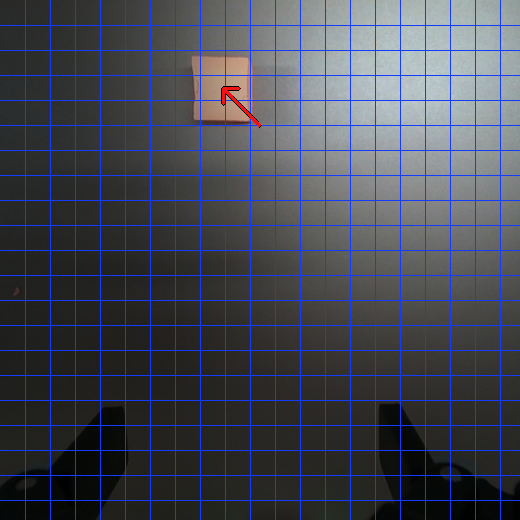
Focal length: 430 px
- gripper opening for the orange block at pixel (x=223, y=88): 62 mm.
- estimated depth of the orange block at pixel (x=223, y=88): 454 mm.
